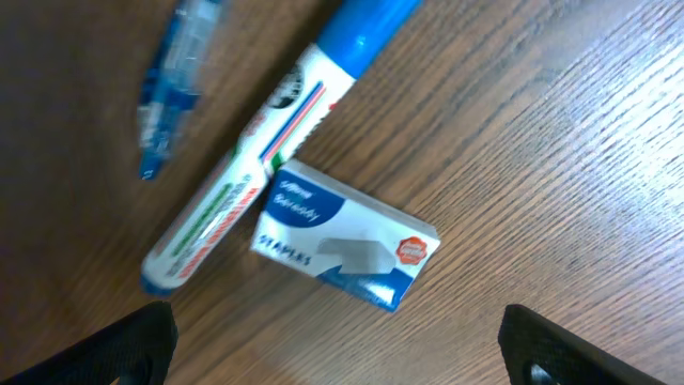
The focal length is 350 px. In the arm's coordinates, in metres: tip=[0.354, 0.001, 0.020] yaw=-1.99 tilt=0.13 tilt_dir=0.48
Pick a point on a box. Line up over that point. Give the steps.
Box: pixel (331, 233)
Going straight down, the gripper lands at: (343, 284)
Gap right in the image ≈ -0.004 m
Gap up in the image ≈ 0.018 m
Image right, in the arm's axes = (cos(yaw), sin(yaw)) = (cos(-1.99), sin(-1.99)) = (-0.407, -0.913)
Image up, in the arm's axes = (-sin(yaw), cos(yaw)) = (0.913, -0.407)
Move = gap right * image right + gap up * image up = -0.004 * (-0.407, -0.913) + 0.018 * (0.913, -0.407) = (0.018, -0.004) m
New position = tip + move = (0.354, 0.001) + (0.018, -0.004) = (0.372, -0.003) m
Length of the move = sqrt(0.018^2 + (-0.004)^2) = 0.018 m
Lined up before moving (within 0.02 m)? 0.018 < 0.02, so yes
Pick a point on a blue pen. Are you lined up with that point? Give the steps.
Blue pen: pixel (169, 95)
Going straight down, the gripper lands at: (343, 284)
Gap right in the image ≈ -0.052 m
Gap up in the image ≈ 0.057 m
Image right, in the arm's axes = (cos(yaw), sin(yaw)) = (cos(-1.99), sin(-1.99)) = (-0.407, -0.913)
Image up, in the arm's axes = (-sin(yaw), cos(yaw)) = (0.913, -0.407)
Move = gap right * image right + gap up * image up = -0.052 * (-0.407, -0.913) + 0.057 * (0.913, -0.407) = (0.073, 0.024) m
New position = tip + move = (0.354, 0.001) + (0.073, 0.024) = (0.427, 0.025) m
Length of the move = sqrt(0.073^2 + 0.024^2) = 0.077 m
Lined up (within 0.02 m)? 0.077 >= 0.02, so no
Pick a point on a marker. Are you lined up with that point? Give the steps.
Marker: pixel (367, 21)
Going straight down, the gripper lands at: (343, 284)
Gap right in the image ≈ 0.006 m
Gap up in the image ≈ 0.076 m
Image right, in the arm's axes = (cos(yaw), sin(yaw)) = (cos(-1.99), sin(-1.99)) = (-0.407, -0.913)
Image up, in the arm's axes = (-sin(yaw), cos(yaw)) = (0.913, -0.407)
Move = gap right * image right + gap up * image up = 0.006 * (-0.407, -0.913) + 0.076 * (0.913, -0.407) = (0.067, -0.036) m
New position = tip + move = (0.354, 0.001) + (0.067, -0.036) = (0.421, -0.035) m
Length of the move = sqrt(0.067^2 + (-0.036)^2) = 0.076 m
Lined up (within 0.02 m)? 0.076 >= 0.02, so no
